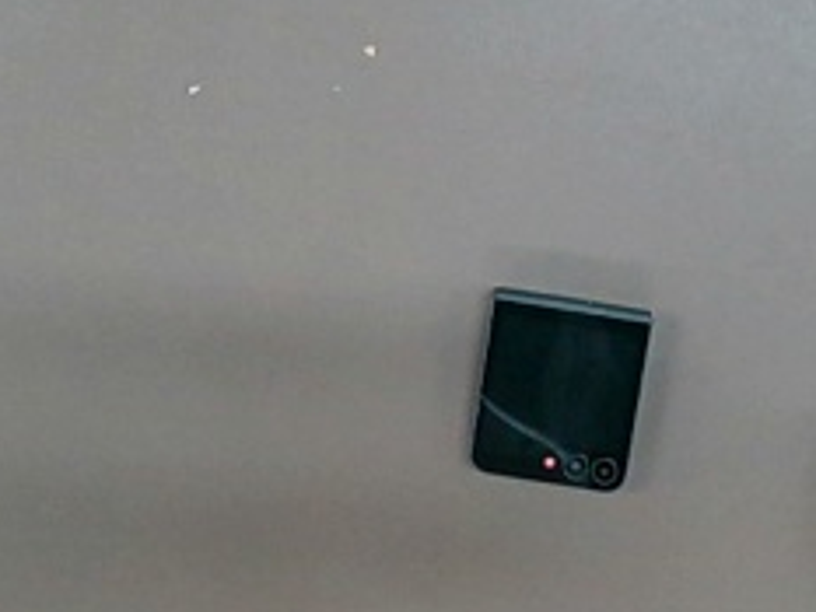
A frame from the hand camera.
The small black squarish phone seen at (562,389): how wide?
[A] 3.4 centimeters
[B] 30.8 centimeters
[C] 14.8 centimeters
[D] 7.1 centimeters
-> D
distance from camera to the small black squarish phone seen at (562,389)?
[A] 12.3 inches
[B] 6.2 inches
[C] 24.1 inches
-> C
